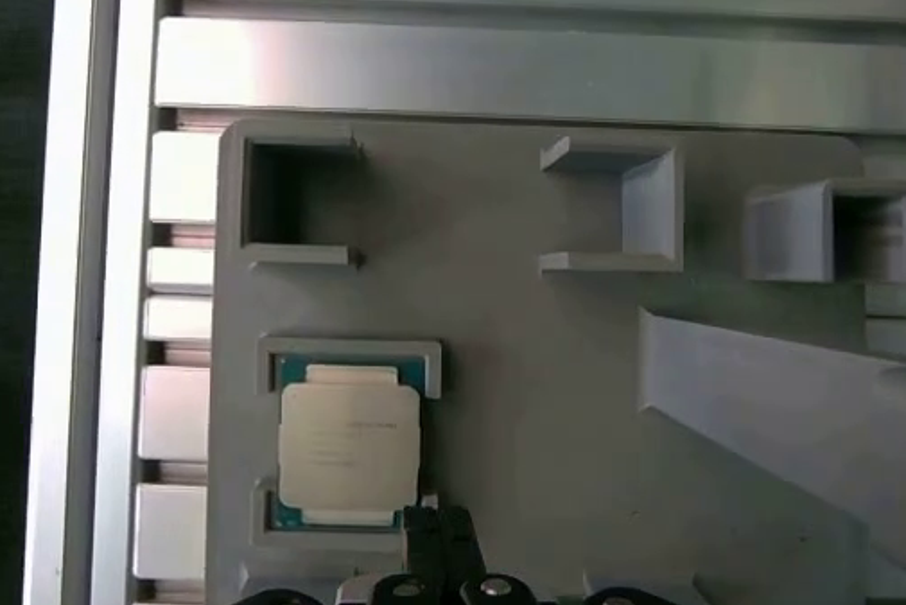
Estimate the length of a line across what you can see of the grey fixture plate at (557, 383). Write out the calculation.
True size: about 15.0 cm
Edges: (534, 583), (551, 127)
Size in the image = sqrt((551 - 534)^2 + (583 - 127)^2) = 456 px
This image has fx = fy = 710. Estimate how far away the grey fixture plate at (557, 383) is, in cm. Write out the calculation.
Distance = focal length * true size / size in the image = 710 * 15.0 / 456 = 23.4 cm
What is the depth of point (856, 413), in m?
0.12
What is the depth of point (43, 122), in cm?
110.2
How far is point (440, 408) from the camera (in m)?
0.23
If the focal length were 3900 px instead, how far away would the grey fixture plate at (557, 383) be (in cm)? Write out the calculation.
Distance = focal length * true size / size in the image = 3900 * 15.0 / 456 = 128.3 cm
